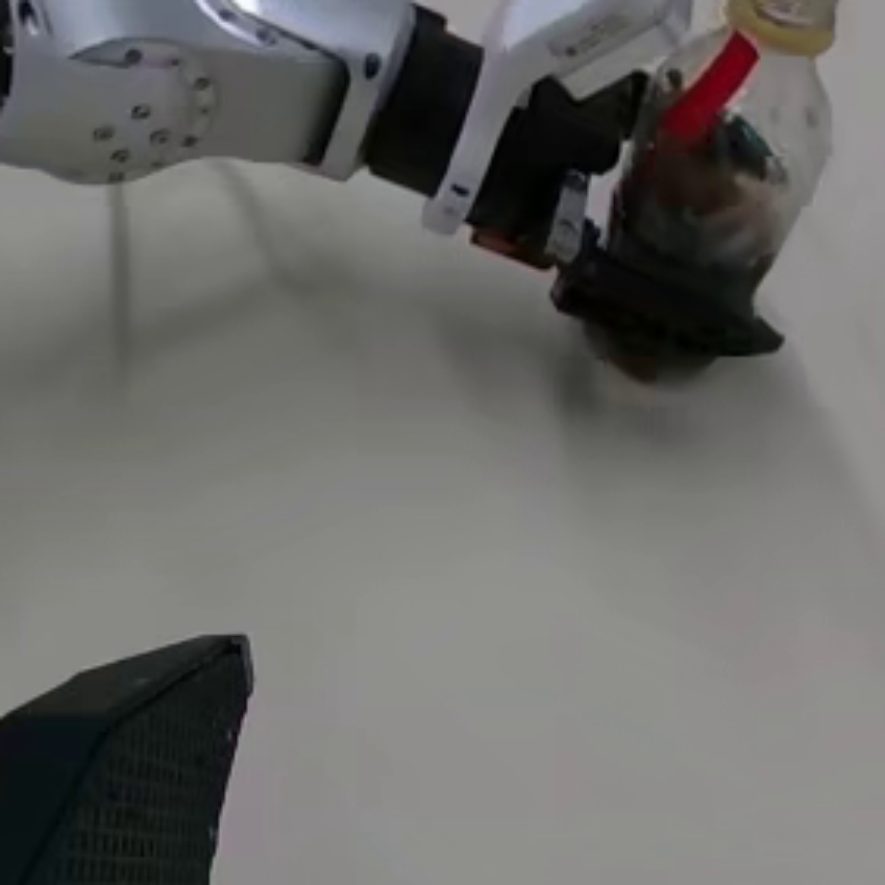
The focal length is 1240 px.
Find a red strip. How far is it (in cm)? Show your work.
Position in the image: (714, 89)
Edge pixels: (675, 135), (752, 45)
Span in the image = √((752 − 675)² + (135 − 45)²) = 118 px
True span ≈ 3.2 cm
Distance from the camera = focal length × true span ÷ span in the image = 1240 × 3.2 ÷ 118 = 33.6 cm
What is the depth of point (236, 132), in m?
0.353
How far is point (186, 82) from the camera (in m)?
0.332
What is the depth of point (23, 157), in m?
0.332
